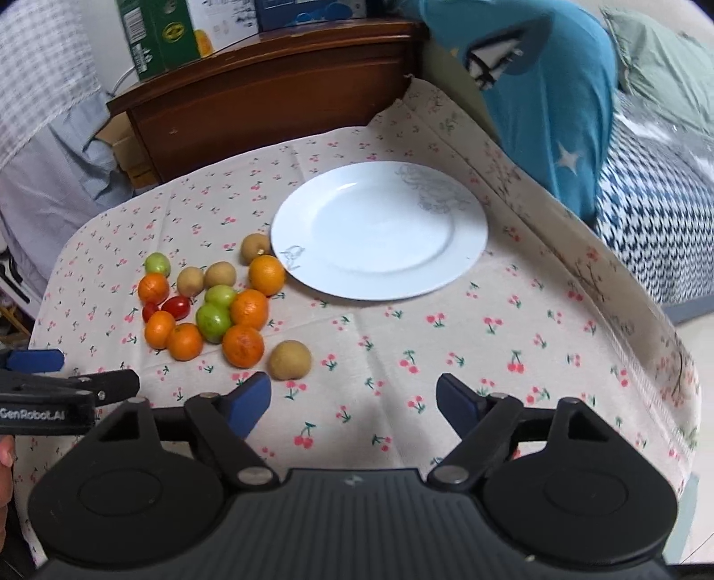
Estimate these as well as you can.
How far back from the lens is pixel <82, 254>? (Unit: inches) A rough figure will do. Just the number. 15
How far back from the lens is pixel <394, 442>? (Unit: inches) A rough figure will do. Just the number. 8
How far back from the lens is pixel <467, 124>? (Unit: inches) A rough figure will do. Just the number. 12
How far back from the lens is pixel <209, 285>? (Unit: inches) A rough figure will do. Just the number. 11
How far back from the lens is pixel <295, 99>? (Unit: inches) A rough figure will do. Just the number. 17
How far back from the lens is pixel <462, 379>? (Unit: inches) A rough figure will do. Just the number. 8
